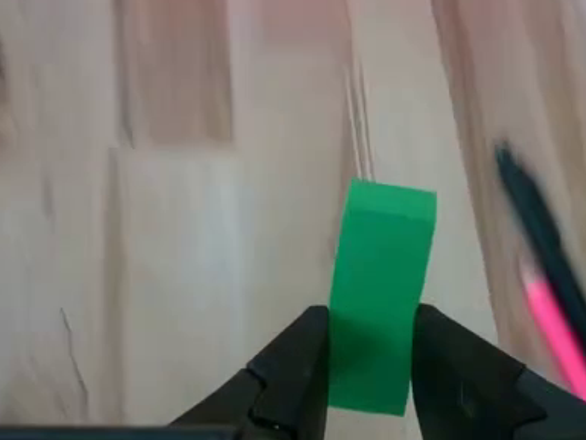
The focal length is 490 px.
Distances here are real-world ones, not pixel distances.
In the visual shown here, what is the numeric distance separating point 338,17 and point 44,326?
0.159 m

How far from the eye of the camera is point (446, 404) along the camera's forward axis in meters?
0.080

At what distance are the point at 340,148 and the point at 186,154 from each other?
0.184 feet

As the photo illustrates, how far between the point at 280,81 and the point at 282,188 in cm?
4.4

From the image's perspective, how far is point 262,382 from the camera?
0.229ft

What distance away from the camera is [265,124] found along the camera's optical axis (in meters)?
0.187

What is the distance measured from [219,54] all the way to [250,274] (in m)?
0.087

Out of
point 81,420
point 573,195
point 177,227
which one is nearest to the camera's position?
point 81,420

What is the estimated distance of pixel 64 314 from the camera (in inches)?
6.12

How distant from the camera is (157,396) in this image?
15.0cm

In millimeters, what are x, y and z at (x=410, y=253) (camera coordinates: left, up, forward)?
(-21, -6, 88)

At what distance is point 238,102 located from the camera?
0.617 ft

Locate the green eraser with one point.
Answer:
(376, 317)

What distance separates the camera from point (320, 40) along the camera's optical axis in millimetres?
203

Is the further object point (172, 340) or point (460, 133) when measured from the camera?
point (460, 133)

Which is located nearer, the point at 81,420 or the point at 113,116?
the point at 81,420

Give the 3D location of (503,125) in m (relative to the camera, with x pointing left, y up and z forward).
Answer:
(-0.087, 0.039, 0.200)

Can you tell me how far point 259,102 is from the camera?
189 millimetres
